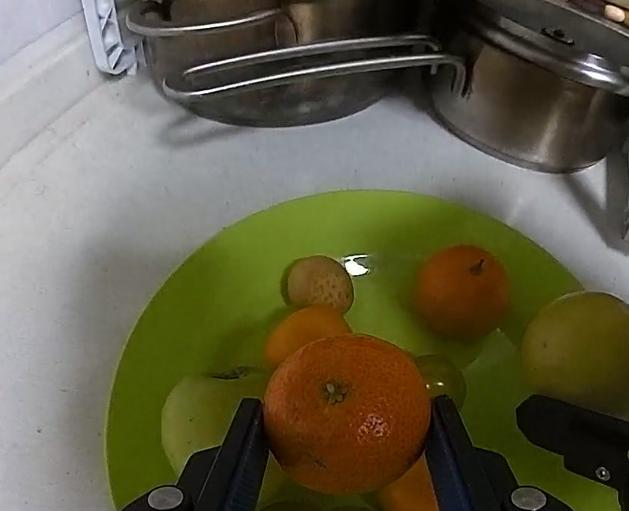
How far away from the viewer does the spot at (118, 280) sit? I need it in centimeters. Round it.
approx. 22 cm

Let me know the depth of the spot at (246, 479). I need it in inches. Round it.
approx. 3 in

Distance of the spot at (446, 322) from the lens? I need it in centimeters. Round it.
approx. 18 cm

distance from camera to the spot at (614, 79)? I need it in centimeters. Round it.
approx. 20 cm

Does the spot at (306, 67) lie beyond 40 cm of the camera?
nope

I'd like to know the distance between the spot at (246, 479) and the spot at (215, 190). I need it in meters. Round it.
approx. 0.19 m

